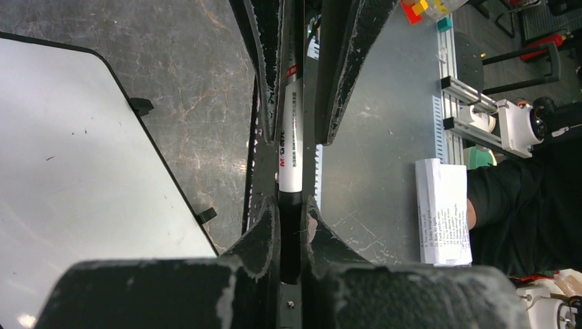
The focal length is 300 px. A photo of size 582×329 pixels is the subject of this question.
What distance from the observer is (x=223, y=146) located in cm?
42.1

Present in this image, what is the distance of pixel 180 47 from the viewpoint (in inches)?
16.11

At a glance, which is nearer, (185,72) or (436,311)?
(436,311)

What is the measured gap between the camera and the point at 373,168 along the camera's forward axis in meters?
0.578

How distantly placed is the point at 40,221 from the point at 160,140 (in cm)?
19.4

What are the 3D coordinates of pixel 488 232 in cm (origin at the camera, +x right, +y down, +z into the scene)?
(60.4, 21.1, 92.3)

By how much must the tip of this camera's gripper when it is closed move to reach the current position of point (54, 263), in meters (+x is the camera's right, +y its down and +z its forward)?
(-0.157, 0.046, 0.044)

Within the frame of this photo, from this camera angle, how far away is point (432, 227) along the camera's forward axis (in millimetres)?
598

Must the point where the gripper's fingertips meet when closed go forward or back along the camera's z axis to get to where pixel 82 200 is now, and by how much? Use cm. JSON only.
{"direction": "forward", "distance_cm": 7.7}

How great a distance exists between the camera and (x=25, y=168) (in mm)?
200

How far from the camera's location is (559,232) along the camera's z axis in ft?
2.888

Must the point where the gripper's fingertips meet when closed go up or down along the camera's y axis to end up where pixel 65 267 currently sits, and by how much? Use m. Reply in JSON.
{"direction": "down", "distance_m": 0.051}

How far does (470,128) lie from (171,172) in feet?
2.431

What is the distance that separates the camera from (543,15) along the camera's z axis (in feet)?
11.749

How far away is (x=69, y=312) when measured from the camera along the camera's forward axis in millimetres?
31

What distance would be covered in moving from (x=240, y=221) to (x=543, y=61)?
4.967 meters

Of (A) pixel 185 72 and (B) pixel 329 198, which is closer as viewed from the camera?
(A) pixel 185 72

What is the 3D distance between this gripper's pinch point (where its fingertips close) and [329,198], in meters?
0.363

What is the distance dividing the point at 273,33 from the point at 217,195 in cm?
34.4

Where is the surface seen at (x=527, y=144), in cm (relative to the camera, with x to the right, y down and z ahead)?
(67.3, -6.1, 85.3)

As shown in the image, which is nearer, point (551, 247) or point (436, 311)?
point (436, 311)

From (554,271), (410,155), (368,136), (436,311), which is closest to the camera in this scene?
(436,311)

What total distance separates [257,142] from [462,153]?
58.4 cm

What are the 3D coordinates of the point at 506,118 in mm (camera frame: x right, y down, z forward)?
(615, -138, 859)

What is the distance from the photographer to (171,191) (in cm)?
33.5

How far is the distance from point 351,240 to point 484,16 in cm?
372.8

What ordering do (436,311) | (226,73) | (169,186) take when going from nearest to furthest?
(436,311) → (169,186) → (226,73)
